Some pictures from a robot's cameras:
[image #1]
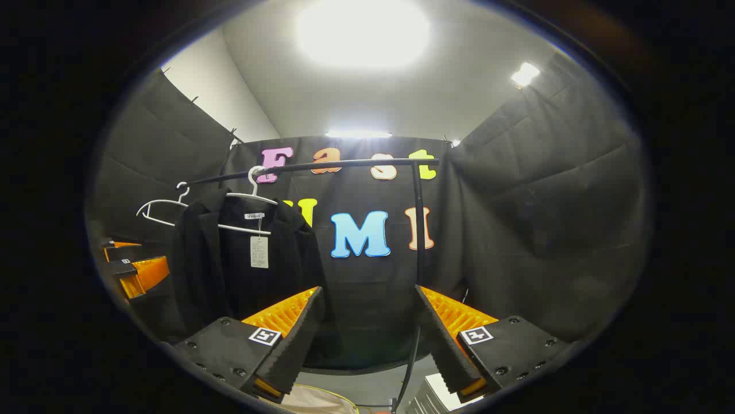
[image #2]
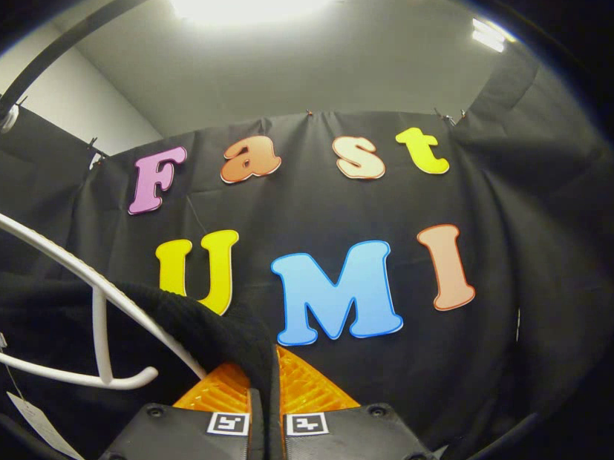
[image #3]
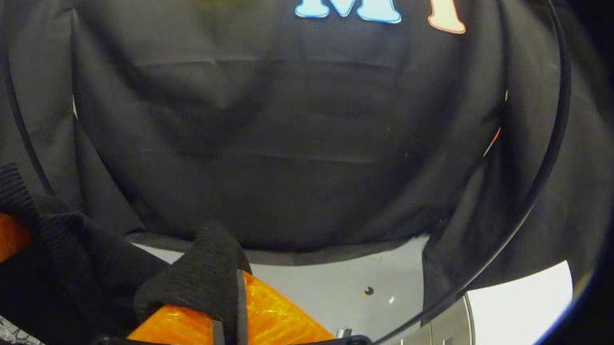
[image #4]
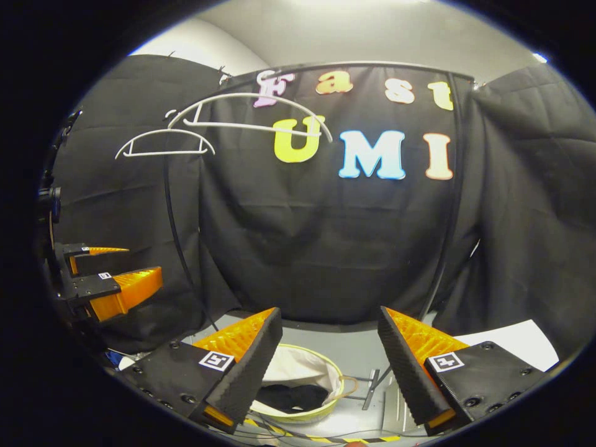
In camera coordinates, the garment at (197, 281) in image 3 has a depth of 10.3 cm.
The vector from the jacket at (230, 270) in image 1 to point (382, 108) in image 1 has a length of 285.1 cm.
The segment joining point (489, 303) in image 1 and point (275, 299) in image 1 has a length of 95.1 cm.
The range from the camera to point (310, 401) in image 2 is 7.4 cm.
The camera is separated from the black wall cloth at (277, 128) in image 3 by 80.6 cm.
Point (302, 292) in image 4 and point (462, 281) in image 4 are 101.9 cm apart.
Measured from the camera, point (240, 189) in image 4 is 110.0 cm away.
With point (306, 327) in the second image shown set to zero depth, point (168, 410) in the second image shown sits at -54.1 cm.
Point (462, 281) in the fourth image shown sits 88.4 cm from the camera.
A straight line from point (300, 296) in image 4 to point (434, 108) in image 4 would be 150.4 cm long.
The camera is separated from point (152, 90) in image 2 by 160.8 cm.
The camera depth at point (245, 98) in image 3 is 75.3 cm.
